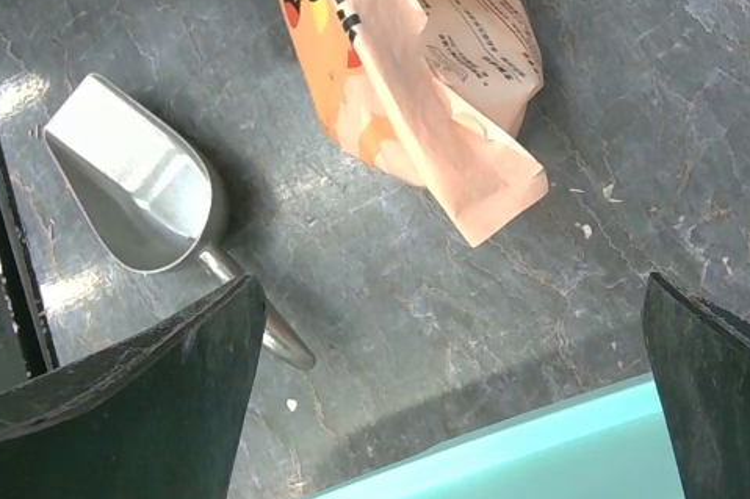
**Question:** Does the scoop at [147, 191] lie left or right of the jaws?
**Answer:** The answer is left.

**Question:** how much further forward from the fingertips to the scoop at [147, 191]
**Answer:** That'd be 0.206 m.

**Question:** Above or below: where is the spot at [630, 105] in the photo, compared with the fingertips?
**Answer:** In the photo, the spot at [630, 105] is above the fingertips.

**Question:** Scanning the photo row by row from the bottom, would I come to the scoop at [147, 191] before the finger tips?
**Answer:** No.

